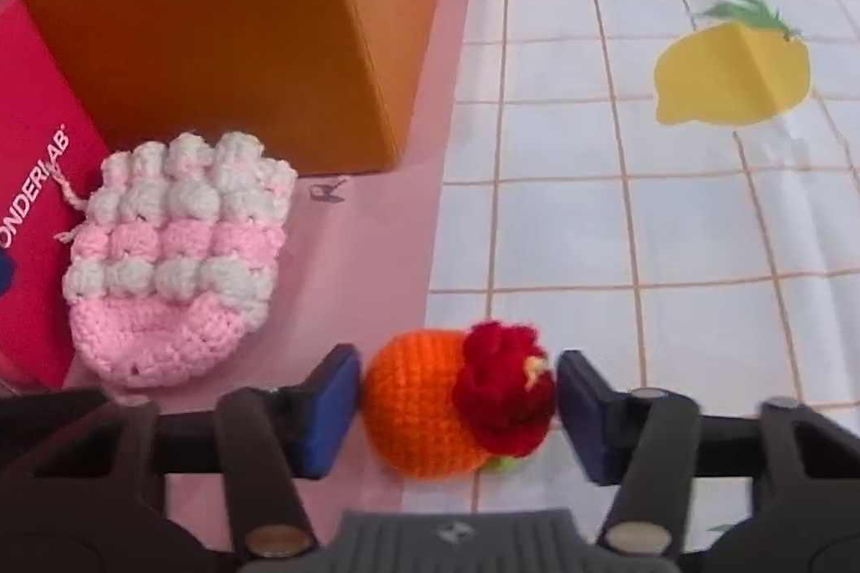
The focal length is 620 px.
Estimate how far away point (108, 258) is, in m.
0.201
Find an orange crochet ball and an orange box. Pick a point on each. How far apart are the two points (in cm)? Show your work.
Orange crochet ball: pixel (417, 429), depth ≈ 12.9 cm
Orange box: pixel (275, 18), depth ≈ 19.2 cm
Gap across the image ≈ 12.4 cm
Depth gap = 19.2 − 12.9 = 6.3 cm
Straight-line distance = √(gap across the image² + depth gap²) = √(12.4² + 6.3²) = 13.9 cm
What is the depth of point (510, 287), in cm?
20.6
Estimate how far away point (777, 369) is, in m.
0.170
